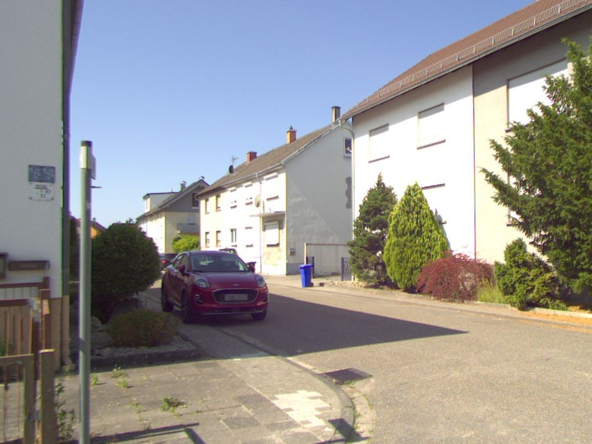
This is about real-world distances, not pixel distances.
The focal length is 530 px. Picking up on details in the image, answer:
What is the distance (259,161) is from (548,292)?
99.8ft

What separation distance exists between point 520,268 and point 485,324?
309 centimetres

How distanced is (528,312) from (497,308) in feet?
3.25

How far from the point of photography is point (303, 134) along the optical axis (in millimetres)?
38968

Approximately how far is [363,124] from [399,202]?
6430 mm

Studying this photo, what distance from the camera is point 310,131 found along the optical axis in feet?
124

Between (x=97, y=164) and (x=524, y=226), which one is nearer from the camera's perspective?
(x=97, y=164)

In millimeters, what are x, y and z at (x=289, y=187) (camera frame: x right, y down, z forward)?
(-321, -1950, 31694)

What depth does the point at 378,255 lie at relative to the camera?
742 inches

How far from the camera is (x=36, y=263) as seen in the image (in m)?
6.83

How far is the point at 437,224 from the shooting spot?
17.7 meters

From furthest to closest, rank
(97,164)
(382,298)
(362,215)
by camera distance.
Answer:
(362,215) → (382,298) → (97,164)

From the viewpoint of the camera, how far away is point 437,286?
1517 centimetres

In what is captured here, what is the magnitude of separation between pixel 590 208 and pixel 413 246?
25.3 ft

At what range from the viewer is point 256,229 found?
36.0 m

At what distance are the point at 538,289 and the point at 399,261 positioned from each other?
567 centimetres

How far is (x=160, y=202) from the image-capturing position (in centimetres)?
7959

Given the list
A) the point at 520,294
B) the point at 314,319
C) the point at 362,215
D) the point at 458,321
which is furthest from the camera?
the point at 362,215

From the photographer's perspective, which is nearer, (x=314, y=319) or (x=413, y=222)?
(x=314, y=319)

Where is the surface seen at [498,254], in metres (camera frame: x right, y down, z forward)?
(6.22, 0.96, 15.73)

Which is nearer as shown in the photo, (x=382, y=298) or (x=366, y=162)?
(x=382, y=298)

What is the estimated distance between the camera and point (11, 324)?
22.4 ft

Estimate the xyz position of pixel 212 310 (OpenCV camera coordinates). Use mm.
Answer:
(-1682, 1739, 11206)
